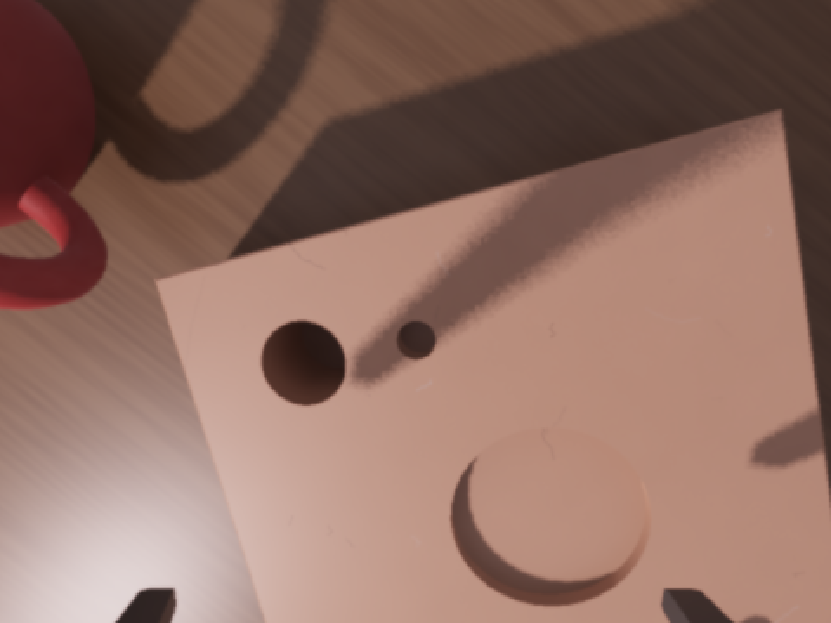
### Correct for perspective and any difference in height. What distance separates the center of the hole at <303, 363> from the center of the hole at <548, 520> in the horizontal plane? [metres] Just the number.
0.06

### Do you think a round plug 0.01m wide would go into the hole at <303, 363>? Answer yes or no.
Yes.

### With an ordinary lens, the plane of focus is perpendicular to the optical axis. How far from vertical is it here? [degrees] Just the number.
80

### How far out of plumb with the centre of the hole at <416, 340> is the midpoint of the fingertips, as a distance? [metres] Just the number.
0.04

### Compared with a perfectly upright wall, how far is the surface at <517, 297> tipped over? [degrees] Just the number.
90

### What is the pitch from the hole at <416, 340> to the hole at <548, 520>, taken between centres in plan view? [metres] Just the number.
0.05

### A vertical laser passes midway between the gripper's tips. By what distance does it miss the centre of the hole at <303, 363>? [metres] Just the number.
0.04

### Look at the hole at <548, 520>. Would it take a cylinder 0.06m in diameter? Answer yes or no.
No.

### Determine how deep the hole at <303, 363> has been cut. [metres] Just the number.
0.03

